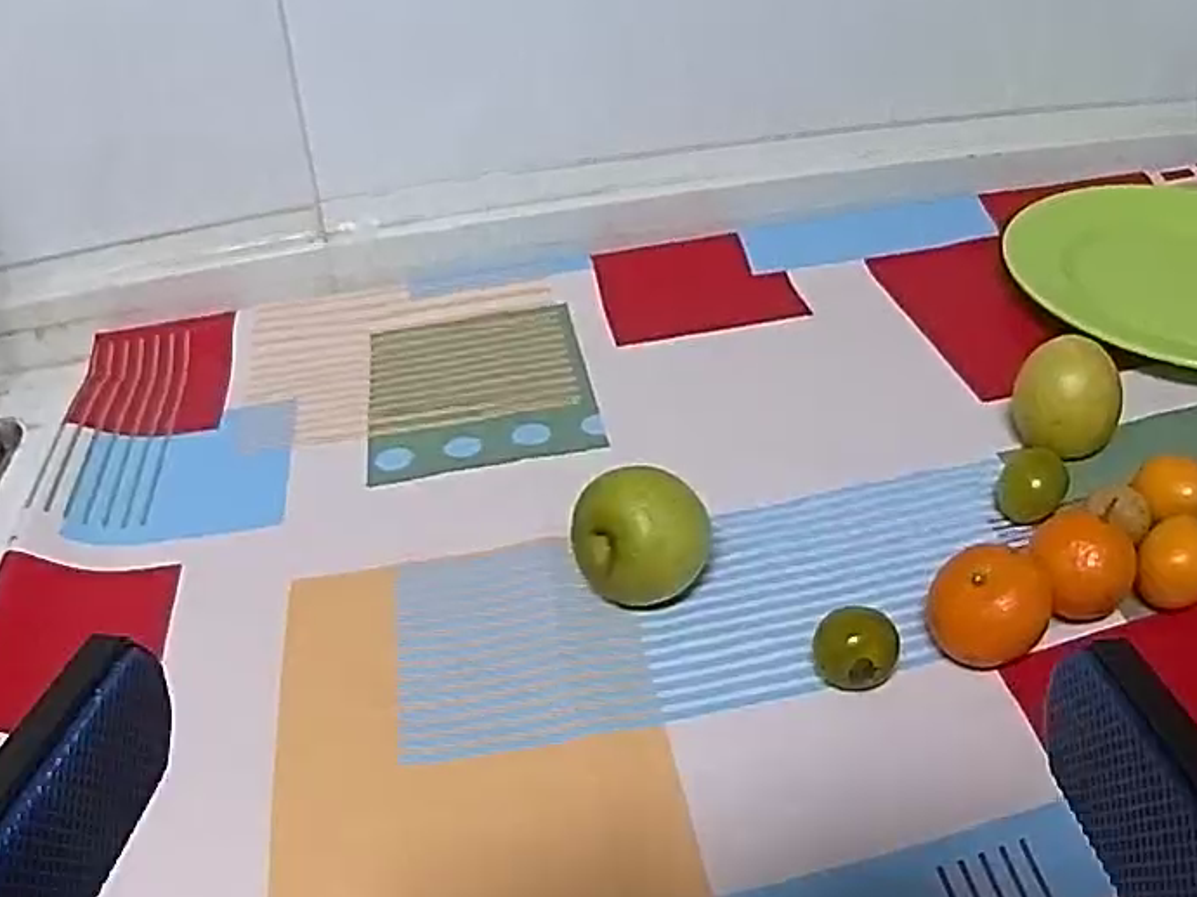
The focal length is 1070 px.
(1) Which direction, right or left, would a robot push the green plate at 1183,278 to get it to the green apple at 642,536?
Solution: left
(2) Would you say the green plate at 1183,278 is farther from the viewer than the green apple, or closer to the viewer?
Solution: farther
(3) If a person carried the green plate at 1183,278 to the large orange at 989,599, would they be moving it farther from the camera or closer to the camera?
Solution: closer
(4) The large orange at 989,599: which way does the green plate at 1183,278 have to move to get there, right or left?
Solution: left
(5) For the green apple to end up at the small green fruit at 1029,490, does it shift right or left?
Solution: right
